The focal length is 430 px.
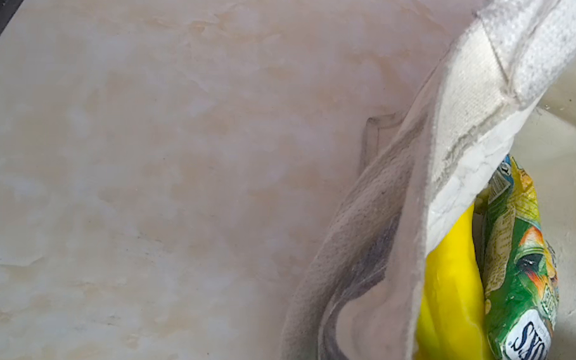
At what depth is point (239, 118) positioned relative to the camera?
396 millimetres

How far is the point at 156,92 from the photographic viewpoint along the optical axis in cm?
39.9

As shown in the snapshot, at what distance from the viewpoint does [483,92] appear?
0.114 meters

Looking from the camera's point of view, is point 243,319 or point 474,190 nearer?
point 474,190

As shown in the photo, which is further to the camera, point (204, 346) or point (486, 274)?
point (204, 346)

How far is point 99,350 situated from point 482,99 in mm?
297

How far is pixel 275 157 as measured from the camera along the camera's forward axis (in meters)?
0.384

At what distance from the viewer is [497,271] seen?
24.6cm

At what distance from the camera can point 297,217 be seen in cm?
36.5

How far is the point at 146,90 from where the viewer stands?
39.9 centimetres

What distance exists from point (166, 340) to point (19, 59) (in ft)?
0.789

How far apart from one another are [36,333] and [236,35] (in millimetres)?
271

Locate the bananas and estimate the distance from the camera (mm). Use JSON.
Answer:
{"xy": [446, 322], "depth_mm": 241}

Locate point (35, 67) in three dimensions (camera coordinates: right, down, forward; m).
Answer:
(-0.190, -0.083, 0.400)

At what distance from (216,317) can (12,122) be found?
0.673 feet

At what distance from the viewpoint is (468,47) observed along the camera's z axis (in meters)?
0.107

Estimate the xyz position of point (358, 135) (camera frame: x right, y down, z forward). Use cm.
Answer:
(7.0, -4.0, 40.1)

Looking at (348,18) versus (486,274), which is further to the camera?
(348,18)
